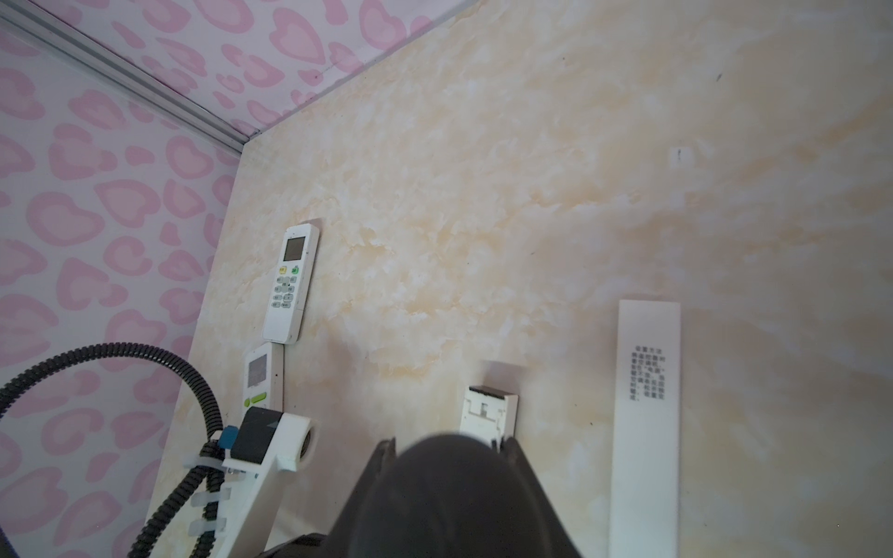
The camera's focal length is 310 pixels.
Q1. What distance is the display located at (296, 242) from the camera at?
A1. 37.1 centimetres

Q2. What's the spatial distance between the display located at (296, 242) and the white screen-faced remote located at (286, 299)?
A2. 6.4 centimetres

